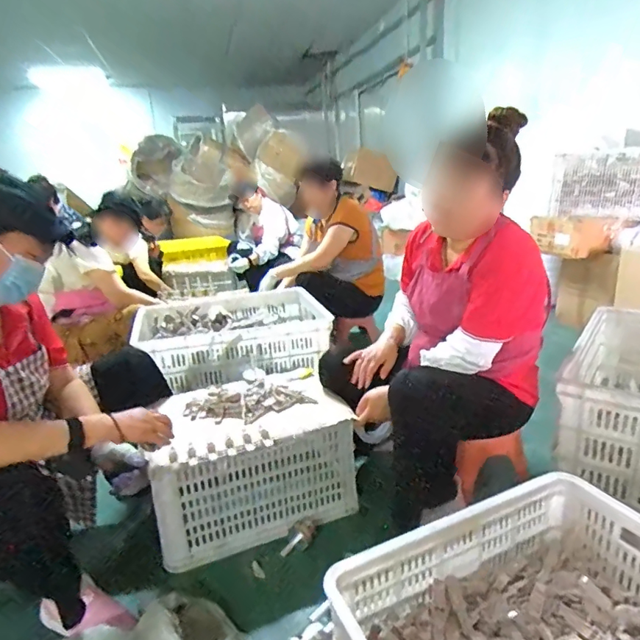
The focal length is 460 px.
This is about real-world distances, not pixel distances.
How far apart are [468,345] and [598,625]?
595mm

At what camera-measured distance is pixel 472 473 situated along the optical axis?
1260 mm

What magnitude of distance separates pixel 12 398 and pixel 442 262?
1.074 metres

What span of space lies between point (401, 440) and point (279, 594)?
50.2 cm

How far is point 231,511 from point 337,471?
0.928 feet

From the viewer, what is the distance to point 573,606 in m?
0.818

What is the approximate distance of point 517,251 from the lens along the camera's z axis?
109.8cm

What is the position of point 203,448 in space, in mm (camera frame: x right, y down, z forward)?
(-272, 300, 1077)

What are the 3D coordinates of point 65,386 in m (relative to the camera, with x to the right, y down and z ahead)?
(-0.650, 0.170, 1.179)

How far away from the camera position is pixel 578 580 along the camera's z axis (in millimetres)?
864

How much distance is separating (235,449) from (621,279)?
6.529ft

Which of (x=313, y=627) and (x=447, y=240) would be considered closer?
(x=313, y=627)

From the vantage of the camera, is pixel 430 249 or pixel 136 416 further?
pixel 430 249

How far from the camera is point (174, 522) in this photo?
1.093m

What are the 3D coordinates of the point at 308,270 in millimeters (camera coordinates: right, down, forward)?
(-58, -252, 2336)

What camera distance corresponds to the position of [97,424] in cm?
92.8

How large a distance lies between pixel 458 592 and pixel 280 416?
1.942 ft

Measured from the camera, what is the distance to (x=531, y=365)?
124.1 centimetres

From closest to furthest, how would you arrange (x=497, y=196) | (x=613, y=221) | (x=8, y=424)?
(x=8, y=424) → (x=497, y=196) → (x=613, y=221)

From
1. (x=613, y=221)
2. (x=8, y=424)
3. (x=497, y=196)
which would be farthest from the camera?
(x=613, y=221)

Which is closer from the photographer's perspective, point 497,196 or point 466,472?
point 497,196

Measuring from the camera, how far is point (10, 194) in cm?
118.1

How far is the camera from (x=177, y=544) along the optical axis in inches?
43.39
